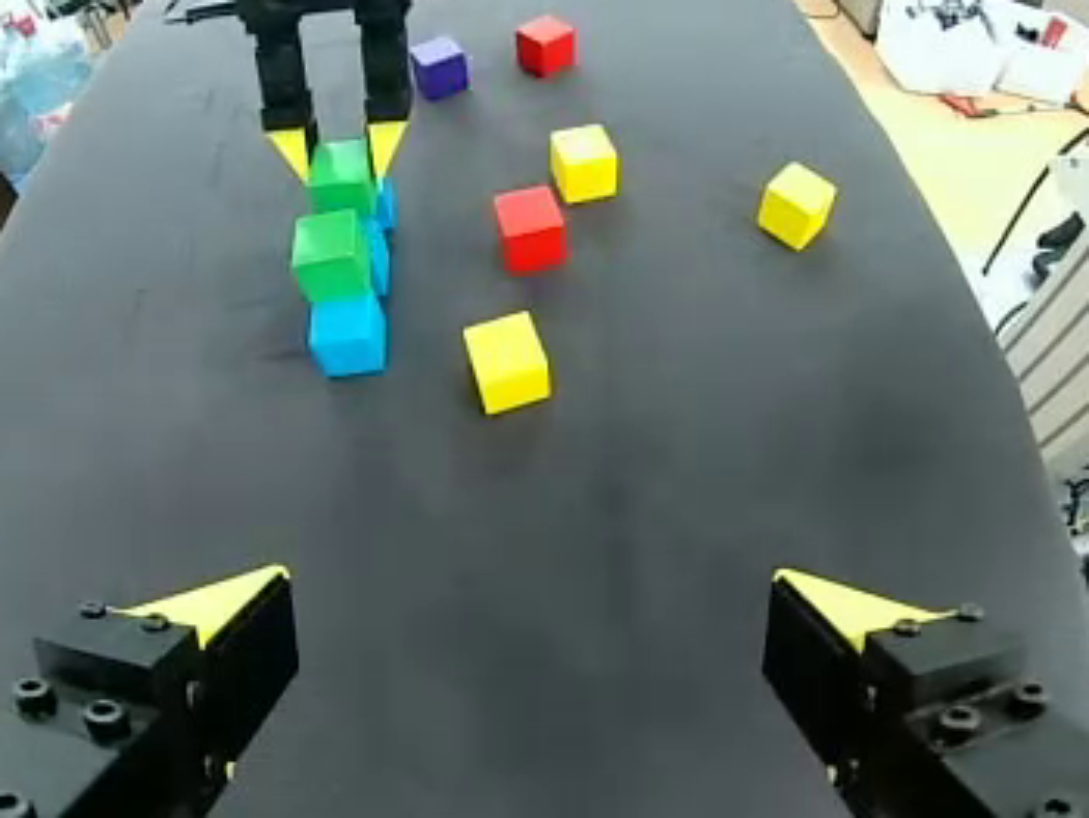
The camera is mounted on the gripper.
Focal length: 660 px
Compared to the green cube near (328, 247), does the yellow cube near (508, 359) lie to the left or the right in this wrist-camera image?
right

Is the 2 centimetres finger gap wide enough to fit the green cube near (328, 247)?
no

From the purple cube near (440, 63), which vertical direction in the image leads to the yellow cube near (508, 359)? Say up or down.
down

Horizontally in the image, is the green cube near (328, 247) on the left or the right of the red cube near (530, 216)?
left

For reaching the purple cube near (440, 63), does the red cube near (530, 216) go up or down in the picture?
up

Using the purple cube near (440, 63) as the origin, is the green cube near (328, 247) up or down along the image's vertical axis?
down

